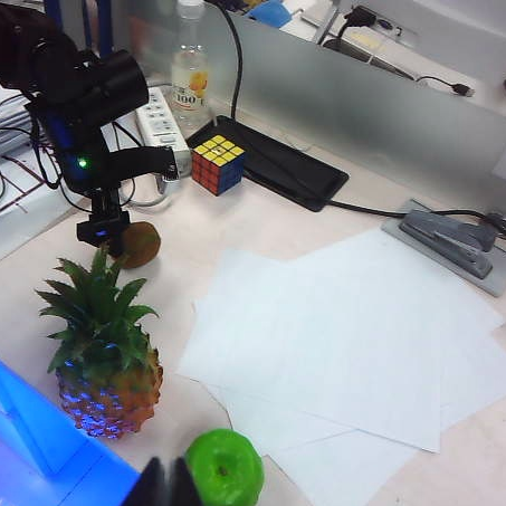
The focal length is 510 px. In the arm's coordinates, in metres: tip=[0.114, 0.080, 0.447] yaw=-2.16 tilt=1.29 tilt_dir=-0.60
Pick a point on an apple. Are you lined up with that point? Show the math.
Apple: at (223, 476)
Where the gripper would land if lowered straight down: below the picture
Error right in the picture ≈ 0.038 m
Error up in the picture ≈ 0.136 m
Picture right, in the arm's axes = (cos(yaw), sin(yaw)) = (cos(-2.16), sin(-2.16)) = (-0.556, -0.831)
Picture up, in the arm's axes = (-sin(yaw), cos(yaw)) = (0.831, -0.556)
Move = error right × picture right + error up × picture up = 0.038 × (-0.556, -0.831) + 0.136 × (0.831, -0.556) = (0.092, -0.107) m
New position = tip + move = (0.114, 0.080) + (0.092, -0.107) = (0.206, -0.027) m
Distance to move = √(0.092² + (-0.107)²) = 0.141 m
Lined up (within 0.02 m)? 0.141 ≥ 0.02, so no
